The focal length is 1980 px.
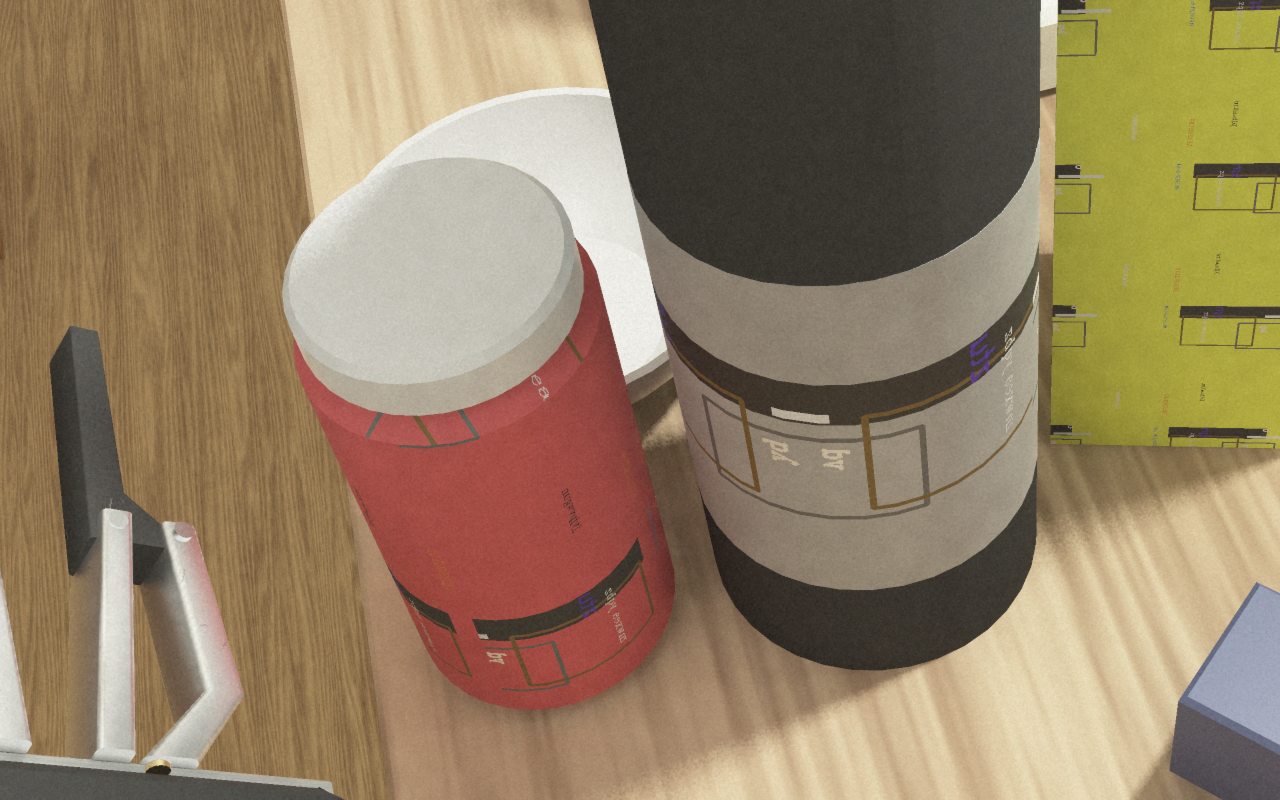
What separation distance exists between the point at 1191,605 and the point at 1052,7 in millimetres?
197

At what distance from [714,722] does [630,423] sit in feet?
0.299

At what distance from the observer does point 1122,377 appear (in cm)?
52.2

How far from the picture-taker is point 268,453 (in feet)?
5.552

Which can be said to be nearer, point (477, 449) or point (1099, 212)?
point (477, 449)

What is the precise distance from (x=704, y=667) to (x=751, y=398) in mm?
116

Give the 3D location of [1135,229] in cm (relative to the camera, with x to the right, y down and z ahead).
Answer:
(11.9, -4.1, 47.6)

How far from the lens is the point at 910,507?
1.504 ft

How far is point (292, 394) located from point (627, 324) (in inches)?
46.14

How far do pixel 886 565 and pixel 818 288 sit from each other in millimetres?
104

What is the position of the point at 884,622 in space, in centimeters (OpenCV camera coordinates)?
(6.1, 5.6, 49.7)

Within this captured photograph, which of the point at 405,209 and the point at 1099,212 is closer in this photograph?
the point at 405,209

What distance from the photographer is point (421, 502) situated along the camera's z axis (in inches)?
17.48

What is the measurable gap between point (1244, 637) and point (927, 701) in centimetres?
8.4

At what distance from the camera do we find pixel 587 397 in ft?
1.445

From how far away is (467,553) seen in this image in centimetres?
45.9

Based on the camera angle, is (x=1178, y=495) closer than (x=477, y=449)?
No

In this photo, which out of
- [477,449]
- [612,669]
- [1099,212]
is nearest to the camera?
[477,449]

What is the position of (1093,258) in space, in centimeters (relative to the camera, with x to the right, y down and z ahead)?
(11.2, -3.5, 48.7)

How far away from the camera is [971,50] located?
35.8 centimetres

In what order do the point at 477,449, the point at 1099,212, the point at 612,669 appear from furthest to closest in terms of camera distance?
1. the point at 612,669
2. the point at 1099,212
3. the point at 477,449

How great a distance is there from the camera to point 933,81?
0.357 m

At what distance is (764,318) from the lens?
0.408 m
